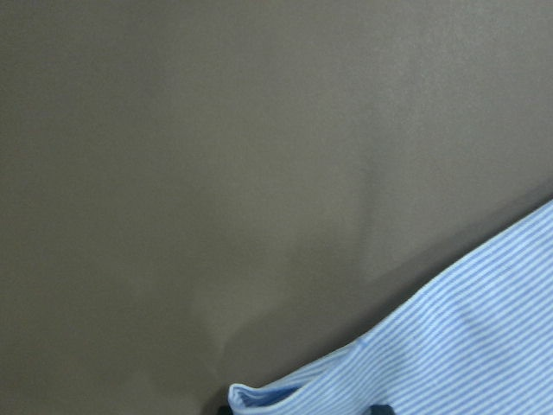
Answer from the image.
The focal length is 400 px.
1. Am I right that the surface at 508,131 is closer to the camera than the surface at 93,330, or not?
no
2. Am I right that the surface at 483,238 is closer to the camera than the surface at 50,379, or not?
no
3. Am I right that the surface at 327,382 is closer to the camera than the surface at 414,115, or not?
yes
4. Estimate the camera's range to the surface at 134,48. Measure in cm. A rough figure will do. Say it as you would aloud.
fourteen centimetres
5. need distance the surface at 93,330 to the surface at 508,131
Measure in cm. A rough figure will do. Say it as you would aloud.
eighteen centimetres
